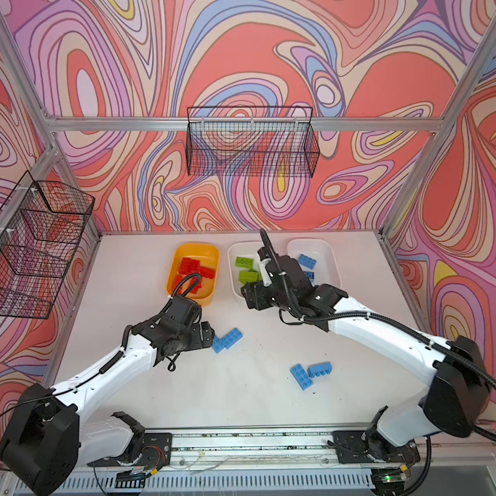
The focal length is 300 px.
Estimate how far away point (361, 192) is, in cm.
115.8
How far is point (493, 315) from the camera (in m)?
0.771
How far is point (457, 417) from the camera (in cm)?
43.4
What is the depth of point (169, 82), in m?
0.871
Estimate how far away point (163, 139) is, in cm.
99.1
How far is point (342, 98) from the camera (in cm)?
91.3
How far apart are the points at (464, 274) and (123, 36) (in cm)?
113.4
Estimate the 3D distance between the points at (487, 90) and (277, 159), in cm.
58.1
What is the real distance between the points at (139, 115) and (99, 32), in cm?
21.5
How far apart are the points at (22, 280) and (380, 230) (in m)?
1.289
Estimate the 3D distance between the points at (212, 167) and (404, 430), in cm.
90.9
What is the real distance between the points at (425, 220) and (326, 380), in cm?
65.7
